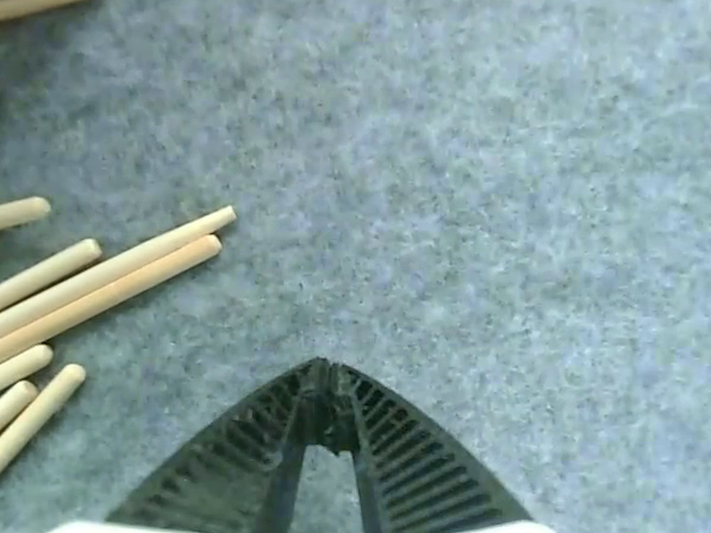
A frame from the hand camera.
Input: Would you say the spot at x=4, y=52 sits under 21 centimetres away from the camera?
Output: Yes.
Input: At what distance from the camera does the spot at x=139, y=441 appear, in cm?
Output: 14
Input: What is the depth value of the spot at x=85, y=513, in cm?
Output: 13
Input: What's the camera depth reading for the spot at x=473, y=163, in cm?
Output: 15
Input: Determine the distance from the spot at x=690, y=194 to the spot at x=4, y=52. Use cm.
Output: 20
